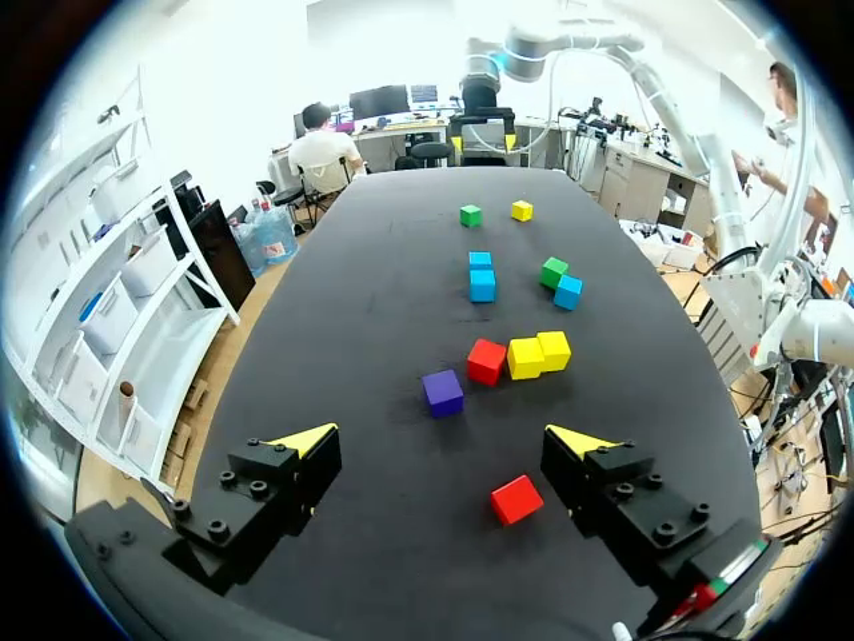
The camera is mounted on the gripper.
Question: For the blue cube at (567, 293) to reach the purple cube at (443, 390), which vertical direction in the image does it need to move?
Answer: Down.

Question: Is the red cube at (487, 354) too wide to fit between gripper fingers that open to 0.02 m?
Answer: Yes.

Question: To move the yellow cube at (553, 341) onto the spot where the red cube at (487, 354) is, which way and how far in camera left/right, up/down and forward/back? Use m.
Answer: 0.071 m to the left / 0.012 m down / 0.005 m back.

Question: Would the purple cube at (443, 390) be narrow enough to fit between fingers spread 0.053 m apart?
Answer: Yes.

